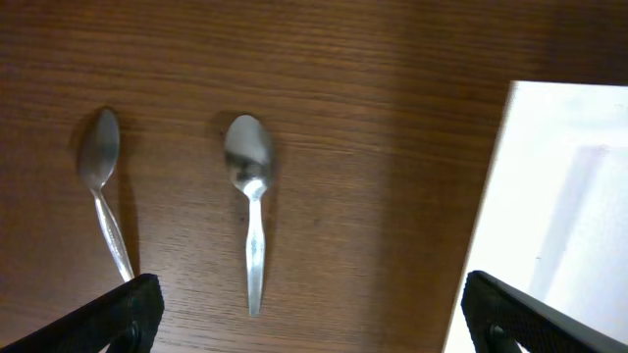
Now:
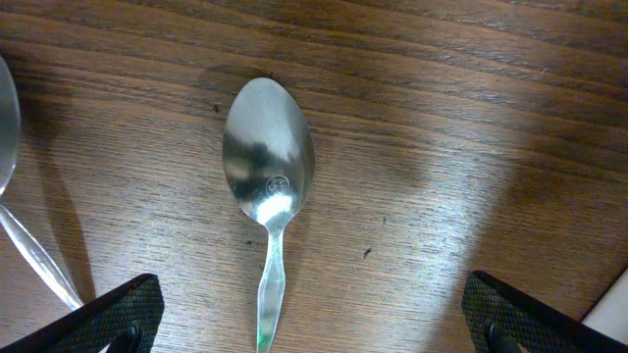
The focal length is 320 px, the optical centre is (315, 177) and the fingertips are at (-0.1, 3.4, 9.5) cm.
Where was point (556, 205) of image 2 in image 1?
[423, 182]
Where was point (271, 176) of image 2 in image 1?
[251, 167]
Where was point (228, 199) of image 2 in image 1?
[228, 188]
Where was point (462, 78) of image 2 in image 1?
[350, 110]
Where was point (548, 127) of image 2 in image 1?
[403, 134]
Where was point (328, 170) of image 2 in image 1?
[286, 167]
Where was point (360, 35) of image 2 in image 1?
[294, 91]
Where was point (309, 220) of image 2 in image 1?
[277, 200]
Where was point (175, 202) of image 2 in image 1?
[196, 193]
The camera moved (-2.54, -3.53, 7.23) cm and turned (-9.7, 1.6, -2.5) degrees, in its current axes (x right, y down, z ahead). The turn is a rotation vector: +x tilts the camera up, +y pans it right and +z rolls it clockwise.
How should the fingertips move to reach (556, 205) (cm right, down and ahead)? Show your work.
In image 1: (423, 182)
Lens distortion: small
With the camera's turn undone = (423, 182) rotated by (9.7, -1.6, 2.5) degrees = (415, 132)
Shift in x = 415 - 556 = -141 px
Pixels from centre = 415 - 315 = 100 px
Depth = (focal length * move right - pixels from centre * move ahead) / shift = (320 * (-2.54) - 100 * 7.23) / (-141) = (-812.8 - 723) / (-141) = -1535.8 / (-141) = 10.9 cm
Right of the camera: about 8.4 cm
Down from the camera: about 1.0 cm
Offset = (right, down, depth) - fingertips = (8.4, 1.0, 10.9) - (-0.1, 3.4, 9.5) = (8.5, -2.4, 1.4) cm
Between the fingers? no
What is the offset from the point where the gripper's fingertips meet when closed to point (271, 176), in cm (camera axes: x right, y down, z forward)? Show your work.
In image 1: (251, 167)
Lens distortion: small
With the camera's turn undone = (251, 167) rotated by (9.7, -1.6, 2.5) degrees = (242, 109)
Shift in y = 109 - 176 = -67 px
Pixels from centre = 109 - 177 = -68 px
Depth = (focal length * move down - pixels from centre * move ahead) / shift = (320 * (-3.53) - (-68) * 7.23) / (-67) = (-1129.6 - (-491.64)) / (-67) = -637.96 / (-67) = 9.5 cm
Right of the camera = (x - centre x) * depth / focal length = (271 - 315) * 9.5 / 320 = -1.3 cm
Down from the camera = (y - centre y) * depth / focal length = (176 - 177) * 9.5 / 320 = 0.0 cm
Offset = (right, down, depth) - fingertips = (-1.3, 0.0, 9.5) - (-0.1, 3.4, 9.5) = (-1.2, -3.4, 0.0) cm
Between the fingers? no
